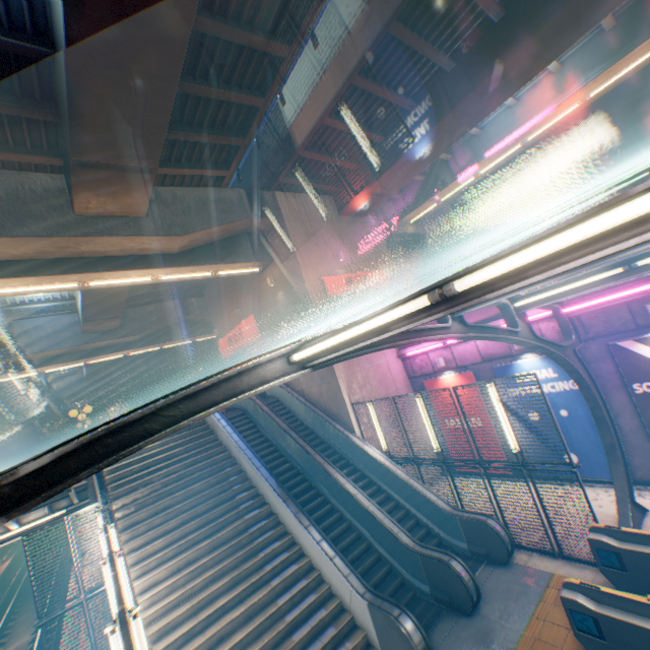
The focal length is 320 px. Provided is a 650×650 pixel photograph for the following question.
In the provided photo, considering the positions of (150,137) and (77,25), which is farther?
(150,137)

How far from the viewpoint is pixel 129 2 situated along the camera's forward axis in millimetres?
5789

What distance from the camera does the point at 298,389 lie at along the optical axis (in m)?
16.6

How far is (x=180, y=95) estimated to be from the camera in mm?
9453

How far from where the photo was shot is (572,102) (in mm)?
13734

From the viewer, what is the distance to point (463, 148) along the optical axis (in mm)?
16859

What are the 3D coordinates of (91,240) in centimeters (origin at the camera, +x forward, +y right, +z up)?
(1068, -766, 279)

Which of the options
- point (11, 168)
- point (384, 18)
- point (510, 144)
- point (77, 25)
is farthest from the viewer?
point (510, 144)

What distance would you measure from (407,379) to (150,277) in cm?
1260

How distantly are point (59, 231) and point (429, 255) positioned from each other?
21.6 m

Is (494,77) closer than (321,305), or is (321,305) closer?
(494,77)

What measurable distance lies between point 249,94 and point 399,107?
582cm

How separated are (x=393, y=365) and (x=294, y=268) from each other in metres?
6.73

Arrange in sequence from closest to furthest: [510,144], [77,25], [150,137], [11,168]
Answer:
[77,25] < [150,137] < [11,168] < [510,144]

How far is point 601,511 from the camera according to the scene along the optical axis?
967 cm

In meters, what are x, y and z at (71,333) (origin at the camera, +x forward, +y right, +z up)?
(20.95, -16.34, -0.56)

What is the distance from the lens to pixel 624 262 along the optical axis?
21.4 ft

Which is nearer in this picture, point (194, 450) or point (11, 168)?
point (11, 168)

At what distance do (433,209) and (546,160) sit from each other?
1606 centimetres

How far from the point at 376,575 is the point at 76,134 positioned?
13.9 metres

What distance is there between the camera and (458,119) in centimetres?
1230

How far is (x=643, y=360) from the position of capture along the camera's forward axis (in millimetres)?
9430

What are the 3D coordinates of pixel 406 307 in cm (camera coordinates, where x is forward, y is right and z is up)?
(259, 65, 14)
